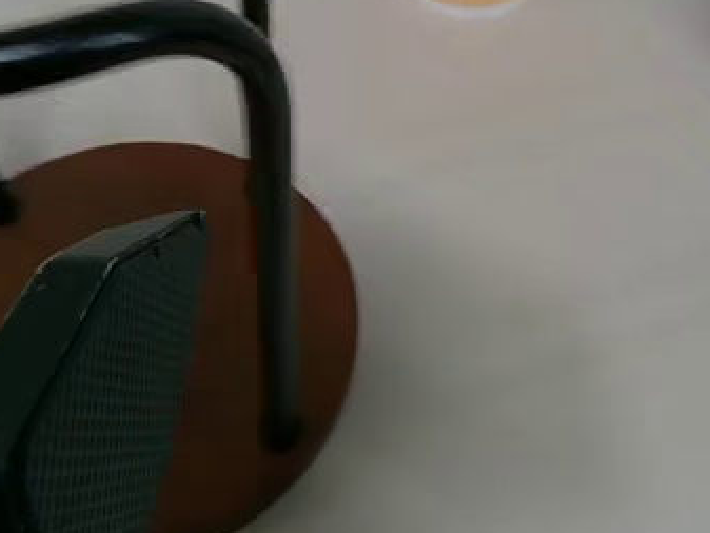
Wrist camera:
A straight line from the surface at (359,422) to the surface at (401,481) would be 0.016 meters long.
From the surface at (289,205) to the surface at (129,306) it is 0.046 meters.
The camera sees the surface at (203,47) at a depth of 0.087 meters.
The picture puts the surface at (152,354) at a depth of 0.088 meters.
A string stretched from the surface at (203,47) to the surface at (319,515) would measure 0.123 meters.
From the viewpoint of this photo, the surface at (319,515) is 0.183 meters away.
